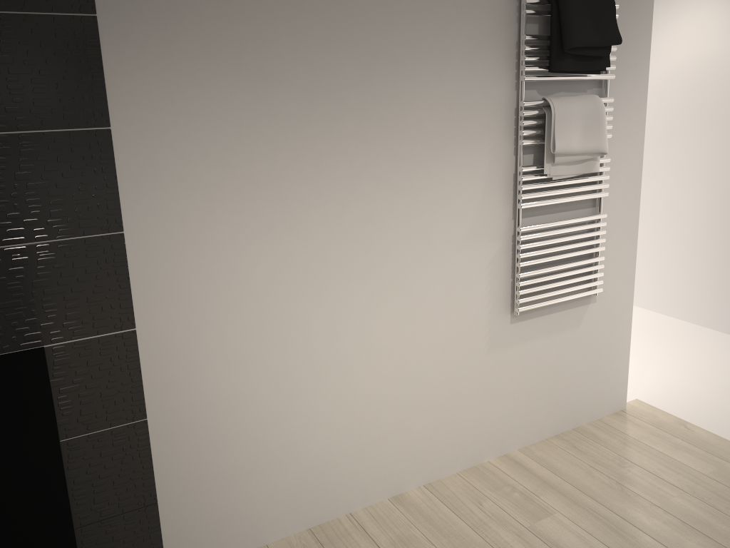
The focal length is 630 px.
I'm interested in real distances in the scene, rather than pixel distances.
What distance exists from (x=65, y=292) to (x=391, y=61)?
119cm

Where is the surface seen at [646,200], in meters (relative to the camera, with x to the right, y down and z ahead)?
(1.88, -0.35, 4.23)

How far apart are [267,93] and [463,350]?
121 centimetres

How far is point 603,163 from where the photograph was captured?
2564 mm

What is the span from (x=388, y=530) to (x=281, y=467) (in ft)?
1.45

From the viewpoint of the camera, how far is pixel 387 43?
6.61ft

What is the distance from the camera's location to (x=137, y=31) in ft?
5.42

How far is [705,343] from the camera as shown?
373cm

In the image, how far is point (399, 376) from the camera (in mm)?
2290

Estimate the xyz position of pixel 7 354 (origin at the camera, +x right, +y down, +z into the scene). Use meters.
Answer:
(-0.92, 0.26, 1.63)

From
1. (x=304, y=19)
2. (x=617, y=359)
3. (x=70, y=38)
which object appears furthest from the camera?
(x=617, y=359)

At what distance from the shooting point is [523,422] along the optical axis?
266cm

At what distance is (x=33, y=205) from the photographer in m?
1.61

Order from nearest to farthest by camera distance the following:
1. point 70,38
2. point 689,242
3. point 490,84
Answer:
point 70,38 → point 490,84 → point 689,242

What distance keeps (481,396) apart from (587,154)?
40.4 inches

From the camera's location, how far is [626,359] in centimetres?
292

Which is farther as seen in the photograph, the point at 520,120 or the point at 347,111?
the point at 520,120

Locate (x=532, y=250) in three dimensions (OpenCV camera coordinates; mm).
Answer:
(660, -10, 2494)

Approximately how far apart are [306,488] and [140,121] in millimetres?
1325

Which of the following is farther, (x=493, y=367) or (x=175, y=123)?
(x=493, y=367)

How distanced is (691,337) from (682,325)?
201 millimetres

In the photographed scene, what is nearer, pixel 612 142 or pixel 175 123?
pixel 175 123

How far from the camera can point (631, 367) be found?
3446 millimetres
